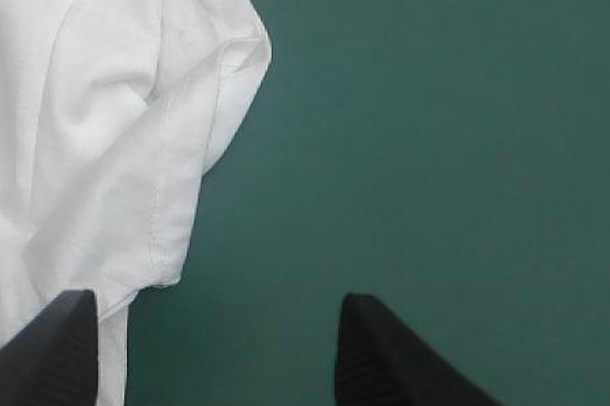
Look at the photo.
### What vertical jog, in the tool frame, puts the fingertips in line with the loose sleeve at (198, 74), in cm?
0.5 cm up

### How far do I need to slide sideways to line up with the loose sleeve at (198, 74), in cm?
0.7 cm to the left

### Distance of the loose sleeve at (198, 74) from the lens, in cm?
29.8 cm

